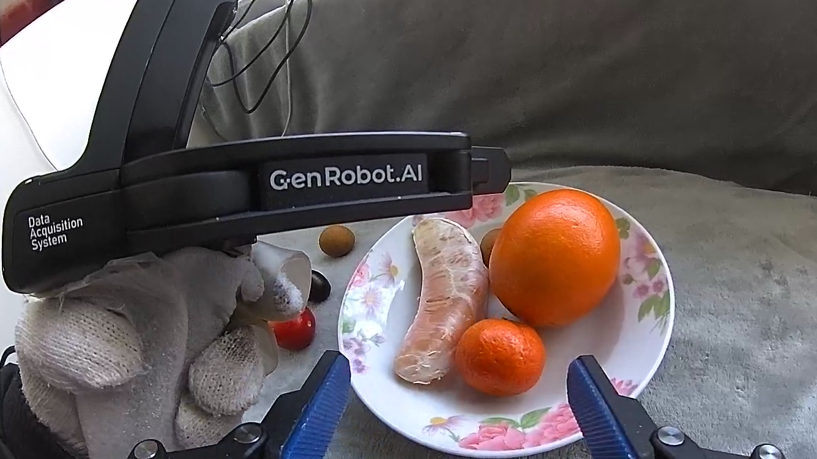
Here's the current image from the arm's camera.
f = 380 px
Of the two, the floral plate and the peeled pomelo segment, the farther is the peeled pomelo segment.
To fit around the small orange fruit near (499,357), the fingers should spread 40 mm.
